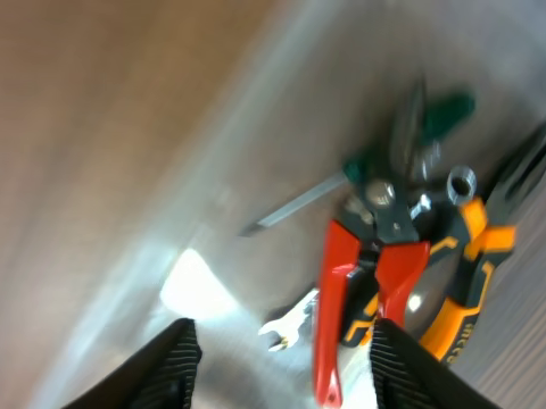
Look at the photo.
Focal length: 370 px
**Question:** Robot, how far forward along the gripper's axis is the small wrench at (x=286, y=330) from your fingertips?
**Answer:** That'd be 9.1cm.

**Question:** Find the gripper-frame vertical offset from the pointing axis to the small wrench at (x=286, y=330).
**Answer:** Go 8.9cm down.

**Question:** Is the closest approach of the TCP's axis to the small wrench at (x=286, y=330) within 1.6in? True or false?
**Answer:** false

